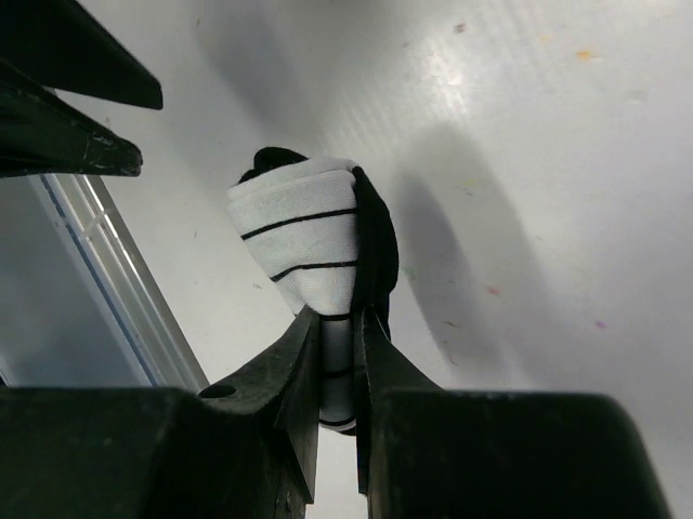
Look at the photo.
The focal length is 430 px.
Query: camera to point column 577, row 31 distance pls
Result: 0.136 meters
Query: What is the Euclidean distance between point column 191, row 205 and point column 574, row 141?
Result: 0.222 meters
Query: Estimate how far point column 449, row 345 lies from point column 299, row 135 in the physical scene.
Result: 0.125 meters
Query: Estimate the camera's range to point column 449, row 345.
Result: 0.202 meters
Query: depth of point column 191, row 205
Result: 0.273 meters
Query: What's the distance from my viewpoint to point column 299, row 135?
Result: 0.209 meters
